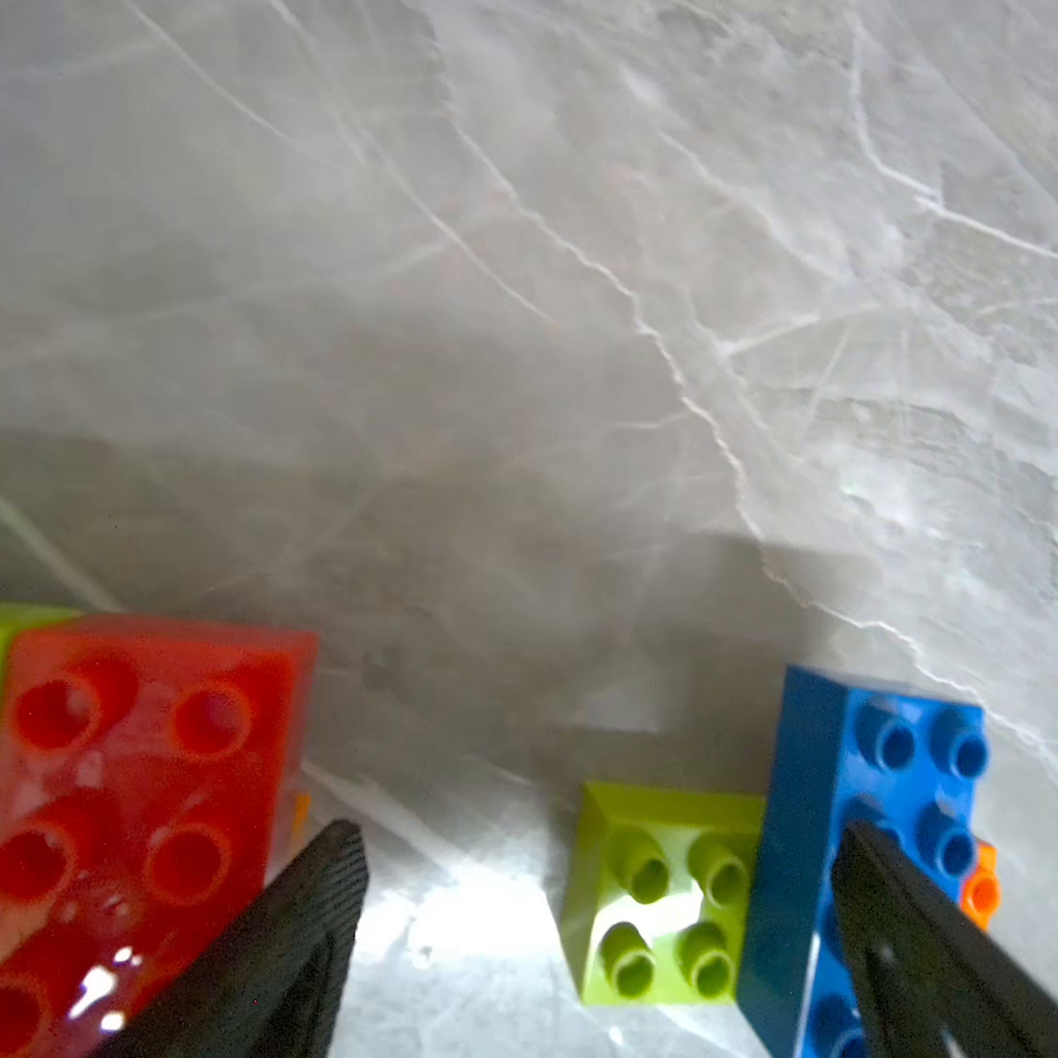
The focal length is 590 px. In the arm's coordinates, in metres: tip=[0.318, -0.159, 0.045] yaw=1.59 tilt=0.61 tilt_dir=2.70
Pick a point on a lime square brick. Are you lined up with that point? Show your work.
Lime square brick: pixel (664, 850)
Spot straight below the gripper: (552, 783)
Offset right in the image ≈ 0.017 m
Offset up in the image ≈ -0.007 m
Image right, in the arm's axes = (cos(yaw), sin(yaw)) = (cos(1.59), sin(1.59)) = (-0.019, 1.000)
Image up, in the arm's axes = (-sin(yaw), cos(yaw)) = (-1.000, -0.019)
Move = offset right · image right + offset up · image up = 0.017 · (-0.019, 1.000) + (-0.007) · (-1.000, -0.019) = (0.007, 0.017) m
New position = tip + move = (0.318, -0.159) + (0.007, 0.017) = (0.325, -0.142) m
Length of the move = √(0.007² + 0.017²) = 0.018 m
Lined up (within 0.02 m)? 0.018 < 0.02, so yes
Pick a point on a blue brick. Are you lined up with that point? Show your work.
Blue brick: pixel (881, 754)
Spot straight below the gripper: (552, 783)
Offset right in the image ≈ 0.047 m
Offset up in the image ≈ 0.013 m
Image right, in the arm's axes = (cos(yaw), sin(yaw)) = (cos(1.59), sin(1.59)) = (-0.019, 1.000)
Image up, in the arm's axes = (-sin(yaw), cos(yaw)) = (-1.000, -0.019)
Move = offset right · image right + offset up · image up = 0.047 · (-0.019, 1.000) + 0.013 · (-1.000, -0.019) = (-0.014, 0.047) m
New position = tip + move = (0.318, -0.159) + (-0.014, 0.047) = (0.304, -0.112) m
Length of the move = √((-0.014)² + 0.047²) = 0.049 m
Lined up (within 0.02 m)? 0.049 ≥ 0.02, so no
